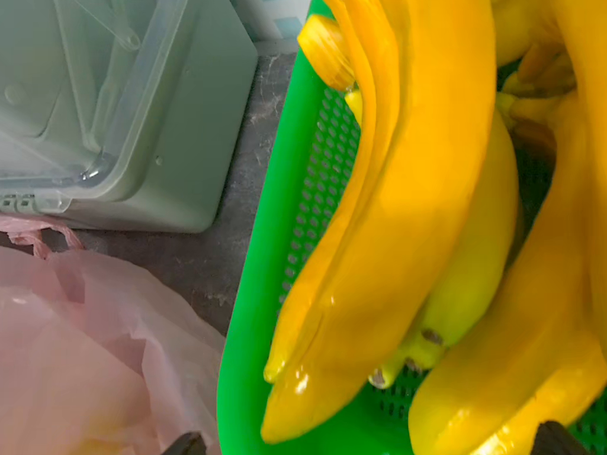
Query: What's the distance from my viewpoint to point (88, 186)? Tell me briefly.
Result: 28.1 cm, roughly.
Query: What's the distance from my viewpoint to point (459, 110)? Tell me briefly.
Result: 12.4 cm, roughly.
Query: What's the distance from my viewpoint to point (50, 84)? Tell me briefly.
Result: 24.9 cm, roughly.
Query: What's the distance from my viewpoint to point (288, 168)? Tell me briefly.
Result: 23.3 cm, roughly.
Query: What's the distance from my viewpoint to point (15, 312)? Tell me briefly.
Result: 24.8 cm, roughly.
